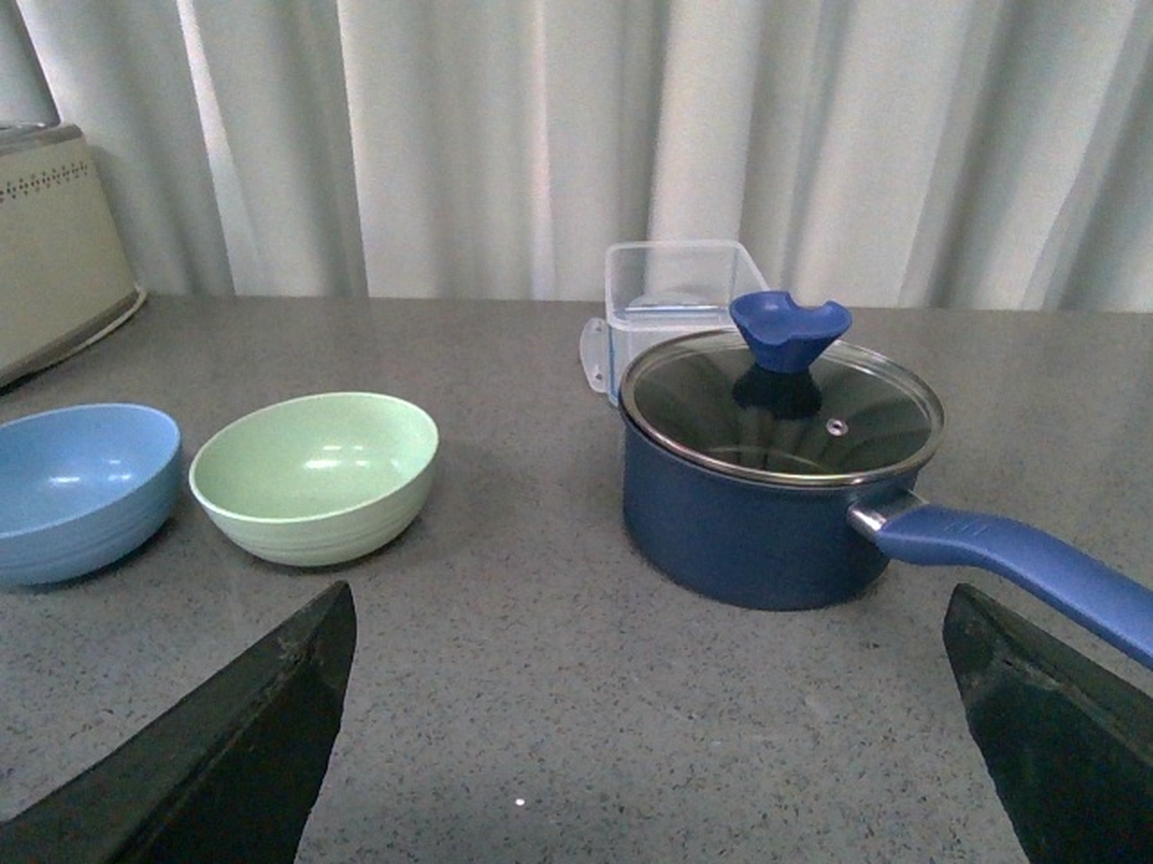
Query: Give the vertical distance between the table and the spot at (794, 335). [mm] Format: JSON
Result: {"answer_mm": 133}
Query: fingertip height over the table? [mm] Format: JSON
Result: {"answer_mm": 188}
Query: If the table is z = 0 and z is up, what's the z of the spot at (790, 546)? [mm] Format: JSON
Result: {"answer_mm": 50}
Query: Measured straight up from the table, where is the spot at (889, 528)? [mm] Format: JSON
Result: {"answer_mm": 74}
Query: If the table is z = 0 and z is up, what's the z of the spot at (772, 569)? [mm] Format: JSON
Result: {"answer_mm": 34}
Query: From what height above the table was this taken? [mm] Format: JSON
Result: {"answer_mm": 259}
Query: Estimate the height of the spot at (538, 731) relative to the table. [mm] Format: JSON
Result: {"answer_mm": 0}
